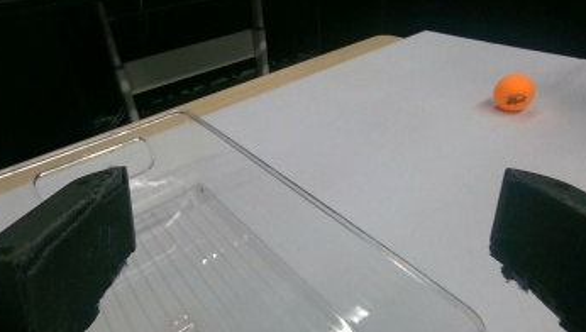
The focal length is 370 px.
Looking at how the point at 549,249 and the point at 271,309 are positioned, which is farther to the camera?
the point at 271,309

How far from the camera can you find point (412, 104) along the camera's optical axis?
17.78 inches

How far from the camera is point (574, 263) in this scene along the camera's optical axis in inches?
2.59

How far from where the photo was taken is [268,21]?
2281 millimetres

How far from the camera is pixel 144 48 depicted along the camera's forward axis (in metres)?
1.714

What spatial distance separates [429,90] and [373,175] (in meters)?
0.208

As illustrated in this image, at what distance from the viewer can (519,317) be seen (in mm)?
219

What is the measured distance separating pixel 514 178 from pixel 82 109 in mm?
1445

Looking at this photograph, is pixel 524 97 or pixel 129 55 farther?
pixel 129 55

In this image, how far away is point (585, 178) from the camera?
12.59 inches

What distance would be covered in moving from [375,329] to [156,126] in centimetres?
21.1

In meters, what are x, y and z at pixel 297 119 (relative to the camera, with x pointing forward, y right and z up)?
(0.433, 0.005, 0.055)

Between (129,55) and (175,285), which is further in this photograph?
(129,55)

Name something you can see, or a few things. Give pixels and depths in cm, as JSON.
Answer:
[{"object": "tray", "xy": [259, 290], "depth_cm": 24.0}, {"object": "ball", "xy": [514, 94], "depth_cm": 40.2}]

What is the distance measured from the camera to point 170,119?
0.288 meters

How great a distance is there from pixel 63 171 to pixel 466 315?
25.7cm

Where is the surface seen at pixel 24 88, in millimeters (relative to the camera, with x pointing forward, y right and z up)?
(1166, -892, 256)

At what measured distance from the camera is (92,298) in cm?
6.6
